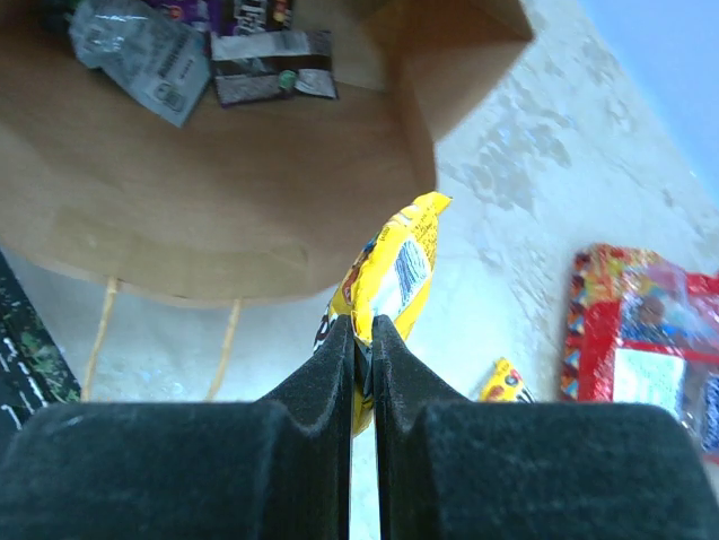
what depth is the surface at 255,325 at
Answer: Approximately 36.1 cm
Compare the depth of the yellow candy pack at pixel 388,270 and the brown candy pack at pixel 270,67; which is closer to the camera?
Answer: The yellow candy pack
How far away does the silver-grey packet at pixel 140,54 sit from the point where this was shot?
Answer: Approximately 35.2 cm
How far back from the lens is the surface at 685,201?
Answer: Approximately 54.7 cm
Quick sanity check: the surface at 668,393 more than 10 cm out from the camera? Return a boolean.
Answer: True
